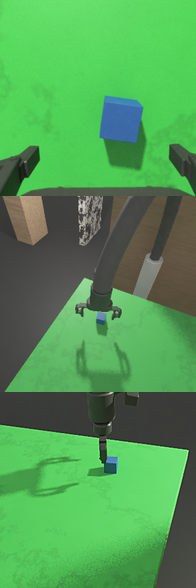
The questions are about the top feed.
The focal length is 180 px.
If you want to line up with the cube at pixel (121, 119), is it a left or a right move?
right
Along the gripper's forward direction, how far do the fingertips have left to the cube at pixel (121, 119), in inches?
0.7
